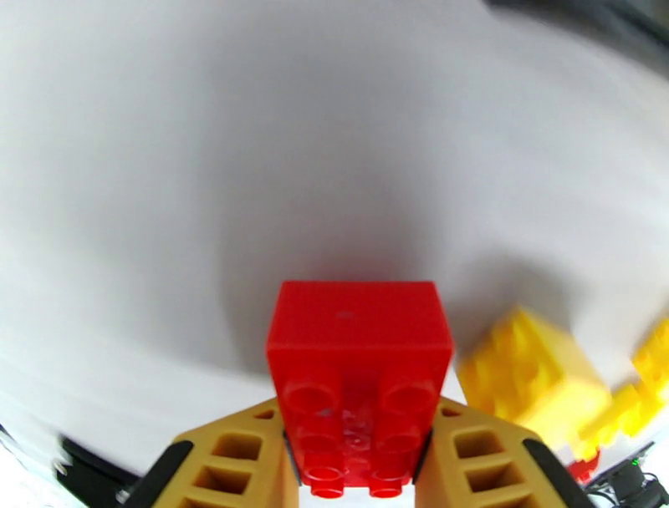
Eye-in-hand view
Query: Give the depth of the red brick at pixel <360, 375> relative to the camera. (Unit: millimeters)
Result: 56 mm, roughly.
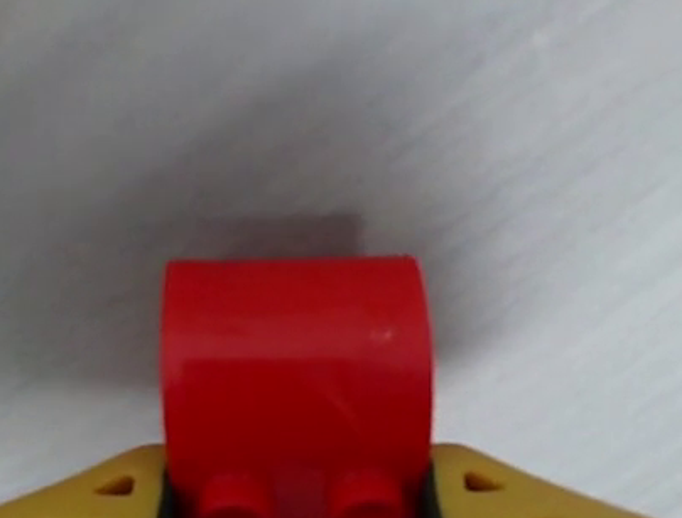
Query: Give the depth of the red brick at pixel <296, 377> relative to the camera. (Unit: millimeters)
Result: 78 mm, roughly.
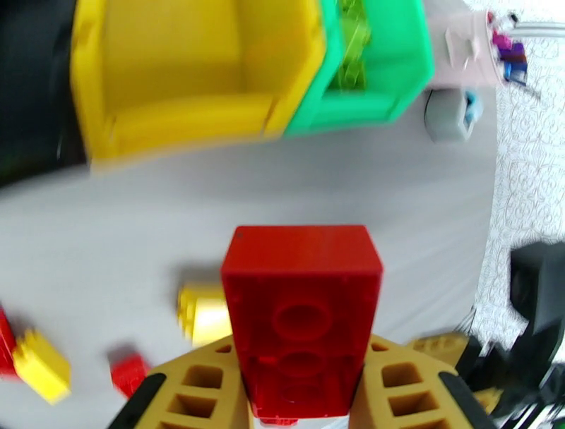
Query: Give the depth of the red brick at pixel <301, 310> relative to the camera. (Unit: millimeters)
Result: 58 mm, roughly.
